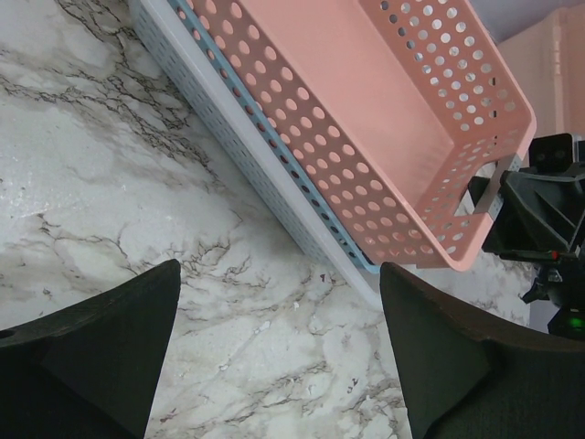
Seen from the camera, the spot at (73, 202) lies at a depth of 10.2 inches.
Depth comparison of the spot at (28, 120) and the spot at (399, 402): the farther is the spot at (399, 402).
The spot at (103, 60) and the spot at (275, 423) differ in depth, and the closer of them is the spot at (103, 60).
The z-distance from the camera to the spot at (188, 346) is 12.1 inches.
Along the camera's viewing axis, the spot at (432, 301) is 3.9 inches out.
